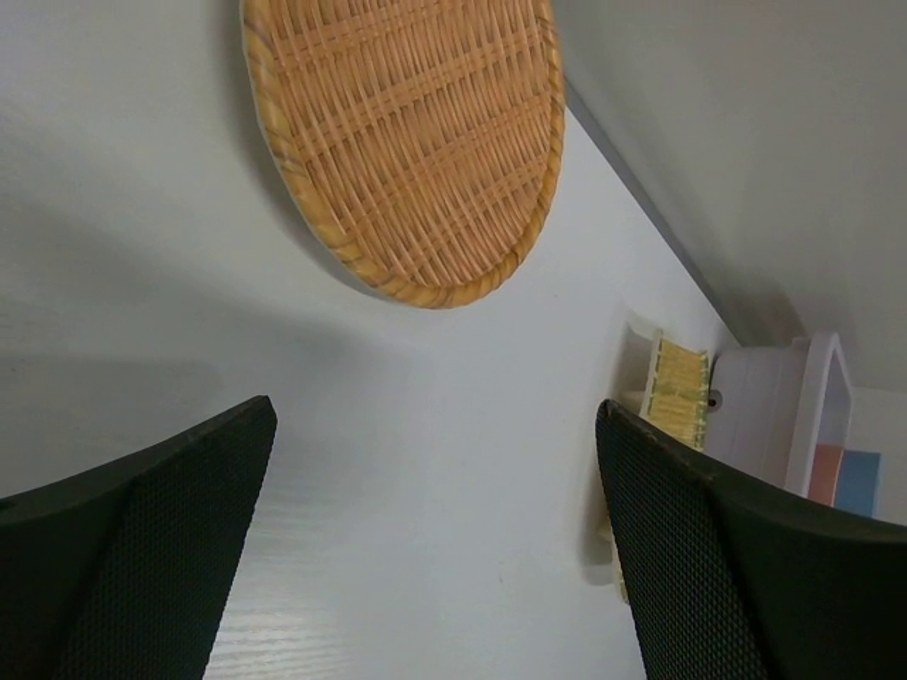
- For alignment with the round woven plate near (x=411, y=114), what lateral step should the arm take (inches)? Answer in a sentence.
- To be in line with the round woven plate near (x=411, y=114), the fingertips should slide 0.5 in to the left.
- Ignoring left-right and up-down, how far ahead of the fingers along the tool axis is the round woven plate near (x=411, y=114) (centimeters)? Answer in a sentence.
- The fingertips would draw even with the round woven plate near (x=411, y=114) after a forward move of 13.2 cm.
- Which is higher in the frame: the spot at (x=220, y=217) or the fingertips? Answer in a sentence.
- The spot at (x=220, y=217) is higher in the frame.
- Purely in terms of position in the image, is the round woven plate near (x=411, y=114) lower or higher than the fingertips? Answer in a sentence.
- In the image, the round woven plate near (x=411, y=114) appears higher than the fingertips.
